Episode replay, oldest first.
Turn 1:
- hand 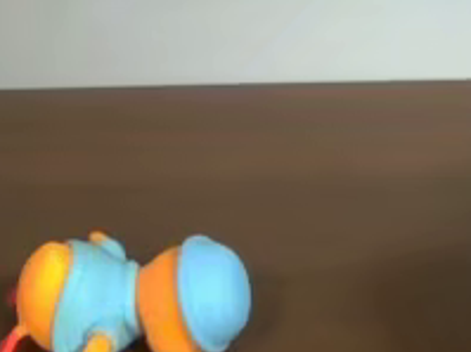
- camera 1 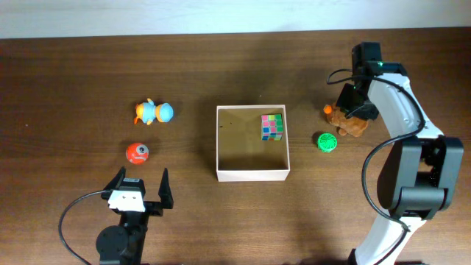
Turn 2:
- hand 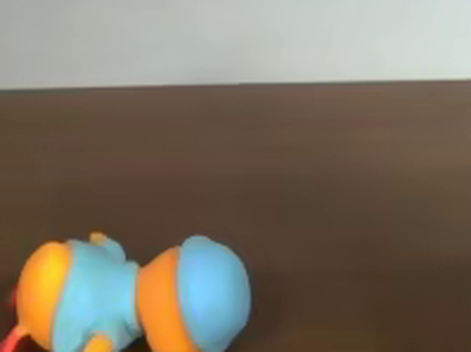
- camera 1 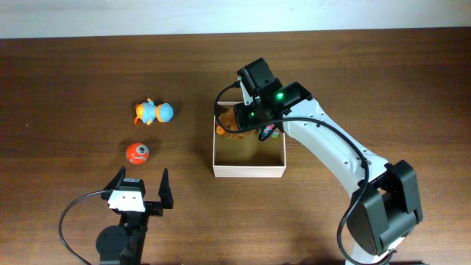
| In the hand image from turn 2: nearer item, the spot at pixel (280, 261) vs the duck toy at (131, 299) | the duck toy at (131, 299) |
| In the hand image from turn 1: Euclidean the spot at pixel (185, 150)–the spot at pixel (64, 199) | 9.7 cm |
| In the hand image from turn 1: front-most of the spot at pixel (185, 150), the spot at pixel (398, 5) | the spot at pixel (185, 150) |
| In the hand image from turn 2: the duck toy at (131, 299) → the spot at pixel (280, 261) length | 10.6 cm |
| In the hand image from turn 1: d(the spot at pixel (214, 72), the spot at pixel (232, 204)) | 19.0 cm |
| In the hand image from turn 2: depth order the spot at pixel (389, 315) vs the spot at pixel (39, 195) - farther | the spot at pixel (39, 195) |
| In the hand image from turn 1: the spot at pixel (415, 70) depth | 64.6 cm |
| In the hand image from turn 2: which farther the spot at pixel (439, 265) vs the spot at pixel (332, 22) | the spot at pixel (332, 22) |
